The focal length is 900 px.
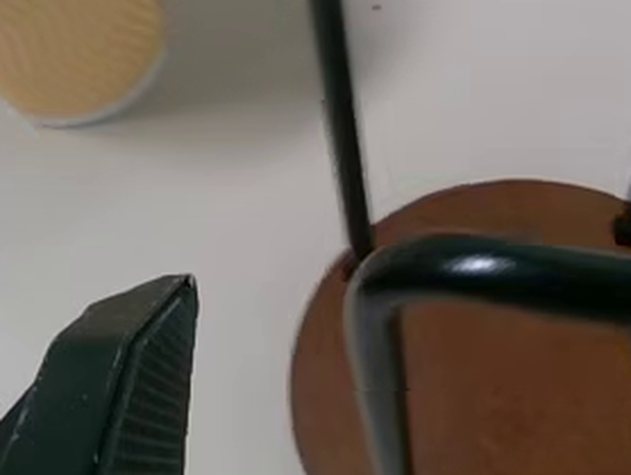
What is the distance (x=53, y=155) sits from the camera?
261mm

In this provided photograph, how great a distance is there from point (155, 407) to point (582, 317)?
0.126 feet

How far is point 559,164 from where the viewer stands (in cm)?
24.1

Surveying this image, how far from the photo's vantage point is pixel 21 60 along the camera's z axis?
0.765 ft

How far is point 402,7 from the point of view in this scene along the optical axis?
0.275m

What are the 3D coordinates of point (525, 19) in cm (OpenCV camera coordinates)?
(6.3, -6.5, 26.8)

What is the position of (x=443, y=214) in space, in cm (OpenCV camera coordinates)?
(3.3, -0.6, 23.2)

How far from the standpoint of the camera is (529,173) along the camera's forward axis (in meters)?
0.240

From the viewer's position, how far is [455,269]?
8.0cm

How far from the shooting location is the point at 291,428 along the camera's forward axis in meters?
0.209

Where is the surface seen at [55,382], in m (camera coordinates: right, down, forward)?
(-0.021, 0.012, 0.075)

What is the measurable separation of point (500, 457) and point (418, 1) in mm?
143

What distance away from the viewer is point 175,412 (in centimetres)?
9.1

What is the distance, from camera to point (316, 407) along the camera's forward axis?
209 millimetres

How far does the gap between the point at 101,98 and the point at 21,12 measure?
0.139 ft
